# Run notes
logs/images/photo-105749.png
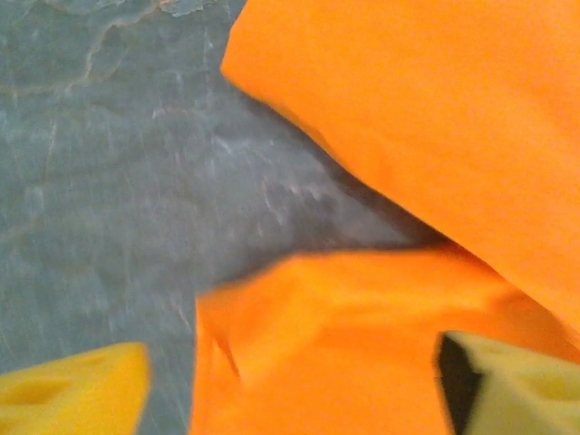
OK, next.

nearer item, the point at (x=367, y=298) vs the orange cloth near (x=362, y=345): point at (x=367, y=298)
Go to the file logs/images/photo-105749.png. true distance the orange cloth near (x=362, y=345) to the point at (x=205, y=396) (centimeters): 10
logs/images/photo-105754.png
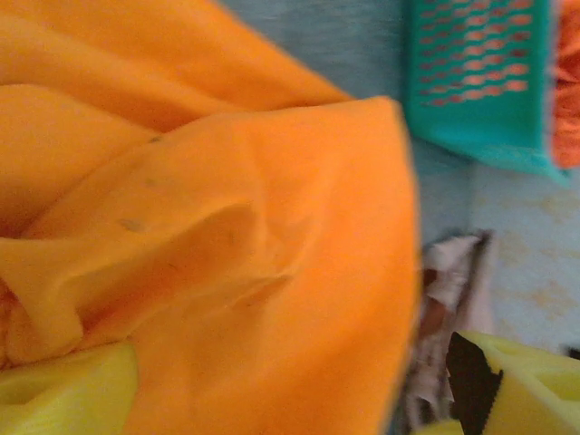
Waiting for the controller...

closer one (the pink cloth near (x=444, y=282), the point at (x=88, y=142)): point at (x=88, y=142)
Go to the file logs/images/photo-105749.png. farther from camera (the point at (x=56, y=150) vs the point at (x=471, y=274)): point at (x=56, y=150)
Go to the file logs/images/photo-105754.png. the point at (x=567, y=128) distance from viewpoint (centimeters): 40
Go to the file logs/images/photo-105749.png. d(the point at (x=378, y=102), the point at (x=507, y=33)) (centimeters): 8
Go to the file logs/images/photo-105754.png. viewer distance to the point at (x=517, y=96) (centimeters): 23
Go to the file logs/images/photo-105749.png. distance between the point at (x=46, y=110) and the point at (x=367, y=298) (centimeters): 22
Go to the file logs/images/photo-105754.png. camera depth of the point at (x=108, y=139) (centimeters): 11
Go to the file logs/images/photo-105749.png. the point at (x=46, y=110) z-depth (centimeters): 22
